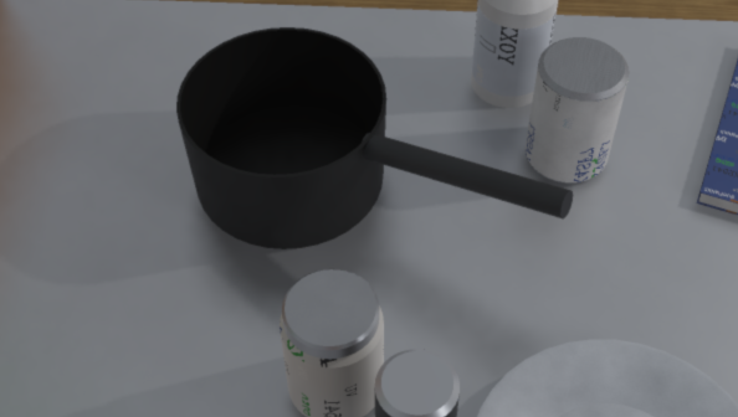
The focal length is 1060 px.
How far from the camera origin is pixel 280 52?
3.072ft

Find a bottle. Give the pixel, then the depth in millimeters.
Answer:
[513, 22], 909 millimeters

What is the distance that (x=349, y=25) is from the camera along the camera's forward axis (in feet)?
3.48

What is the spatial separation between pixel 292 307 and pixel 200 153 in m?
0.17

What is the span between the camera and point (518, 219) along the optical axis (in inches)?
35.67

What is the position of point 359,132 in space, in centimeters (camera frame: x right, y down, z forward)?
(-0.8, -6.9, 96.5)

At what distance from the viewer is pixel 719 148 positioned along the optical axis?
934 mm

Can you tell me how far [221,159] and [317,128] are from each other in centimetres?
9.1

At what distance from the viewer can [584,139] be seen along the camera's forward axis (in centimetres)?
88.2

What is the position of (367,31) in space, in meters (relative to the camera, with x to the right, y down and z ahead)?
(-0.002, -0.175, 1.055)

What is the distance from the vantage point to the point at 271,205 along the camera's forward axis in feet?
2.76

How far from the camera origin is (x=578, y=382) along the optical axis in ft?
2.61

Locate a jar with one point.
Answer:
[332,345]

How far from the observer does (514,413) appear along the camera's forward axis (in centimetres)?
77.5

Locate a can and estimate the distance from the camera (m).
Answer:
(575, 108), 0.854 m

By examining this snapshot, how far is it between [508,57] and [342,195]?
20.8 cm

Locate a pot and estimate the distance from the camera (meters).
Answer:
(307,125), 0.971 meters
